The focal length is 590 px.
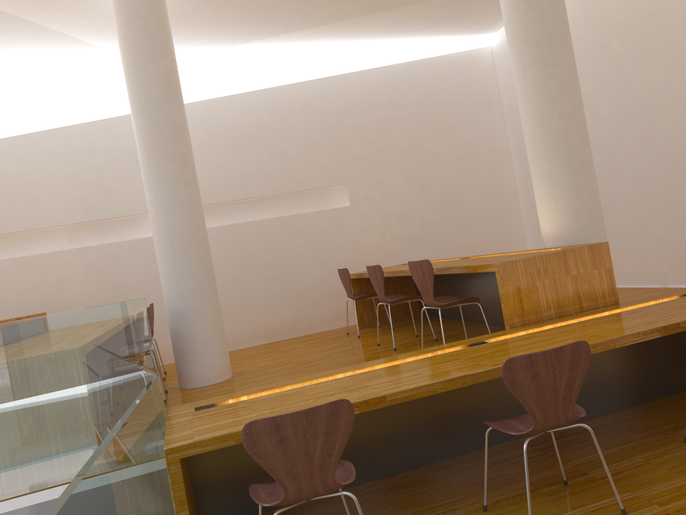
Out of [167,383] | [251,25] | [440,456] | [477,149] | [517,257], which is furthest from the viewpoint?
[477,149]

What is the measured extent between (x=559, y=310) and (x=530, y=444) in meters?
0.79

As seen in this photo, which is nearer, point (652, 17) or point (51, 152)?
point (652, 17)

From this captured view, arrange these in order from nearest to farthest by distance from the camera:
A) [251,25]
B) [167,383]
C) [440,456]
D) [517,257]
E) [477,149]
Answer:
1. [440,456]
2. [517,257]
3. [167,383]
4. [251,25]
5. [477,149]

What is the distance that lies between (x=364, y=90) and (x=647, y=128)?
10.3 feet

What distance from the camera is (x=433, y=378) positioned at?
2.49 meters

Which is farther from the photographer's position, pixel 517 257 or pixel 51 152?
pixel 51 152

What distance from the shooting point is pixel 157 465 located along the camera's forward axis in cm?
237

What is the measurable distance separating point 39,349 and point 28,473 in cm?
55

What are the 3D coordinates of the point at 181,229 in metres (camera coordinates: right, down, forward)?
(-1.26, -0.22, 4.64)

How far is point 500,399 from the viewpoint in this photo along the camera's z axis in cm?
330

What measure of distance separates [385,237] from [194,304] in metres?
3.03

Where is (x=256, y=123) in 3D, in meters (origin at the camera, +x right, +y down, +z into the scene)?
(-0.99, -1.53, 6.75)

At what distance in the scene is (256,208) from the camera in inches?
273

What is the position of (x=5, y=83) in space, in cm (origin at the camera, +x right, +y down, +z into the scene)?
(-353, -182, 621)

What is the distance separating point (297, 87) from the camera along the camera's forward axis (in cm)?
690

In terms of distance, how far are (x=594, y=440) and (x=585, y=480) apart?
460mm

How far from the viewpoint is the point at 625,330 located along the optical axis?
277 centimetres

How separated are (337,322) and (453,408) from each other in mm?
3727

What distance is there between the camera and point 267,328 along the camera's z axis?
21.9 ft

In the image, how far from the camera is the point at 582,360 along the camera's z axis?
7.51ft

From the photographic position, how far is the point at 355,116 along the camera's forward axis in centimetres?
706

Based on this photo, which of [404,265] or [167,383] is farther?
[404,265]
